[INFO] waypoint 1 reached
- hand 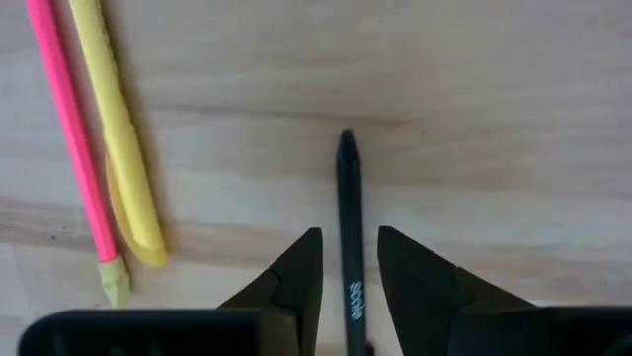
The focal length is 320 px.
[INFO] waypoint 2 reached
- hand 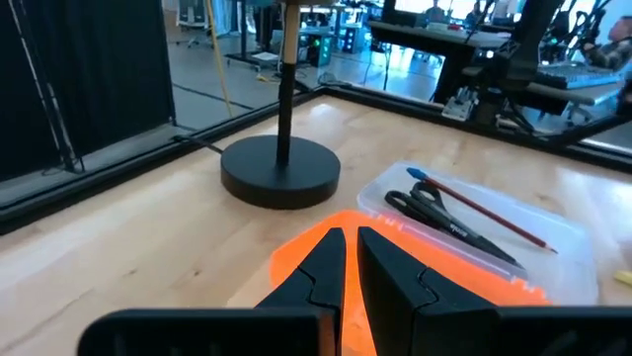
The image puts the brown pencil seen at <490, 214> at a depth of 36.2 cm.
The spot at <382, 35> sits 122.7 cm from the camera.
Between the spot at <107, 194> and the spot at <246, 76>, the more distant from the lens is the spot at <246, 76>.
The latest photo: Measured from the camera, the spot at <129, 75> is 220.5 cm away.
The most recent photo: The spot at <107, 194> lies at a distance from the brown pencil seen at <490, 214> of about 42.7 cm.
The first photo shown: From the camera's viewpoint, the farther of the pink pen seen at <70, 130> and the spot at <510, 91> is the pink pen seen at <70, 130>.
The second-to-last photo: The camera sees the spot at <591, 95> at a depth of 11.5 cm.
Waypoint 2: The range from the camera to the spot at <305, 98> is 71.9 cm.
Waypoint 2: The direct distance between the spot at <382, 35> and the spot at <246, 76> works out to 337.3 cm.
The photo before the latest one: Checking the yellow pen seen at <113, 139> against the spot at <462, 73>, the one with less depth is the spot at <462, 73>.
